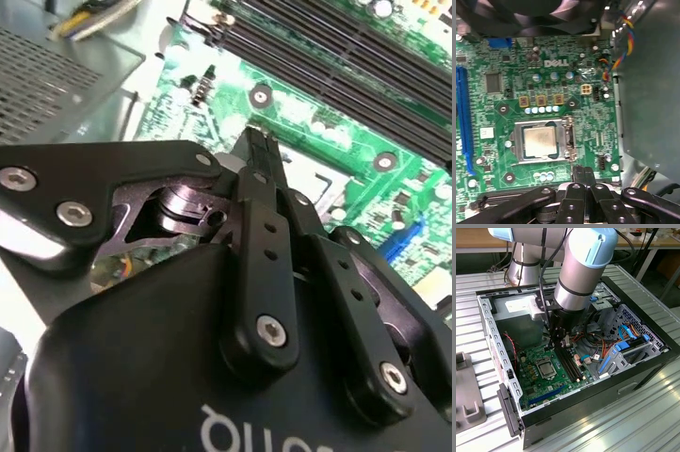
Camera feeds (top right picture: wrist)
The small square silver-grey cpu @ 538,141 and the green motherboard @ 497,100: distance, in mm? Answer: About 63 mm.
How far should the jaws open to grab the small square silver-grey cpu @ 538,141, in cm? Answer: About 3.4 cm.
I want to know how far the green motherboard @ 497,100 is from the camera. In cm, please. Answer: About 20.0 cm.
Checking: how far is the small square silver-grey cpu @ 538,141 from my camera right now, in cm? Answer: About 19.9 cm.
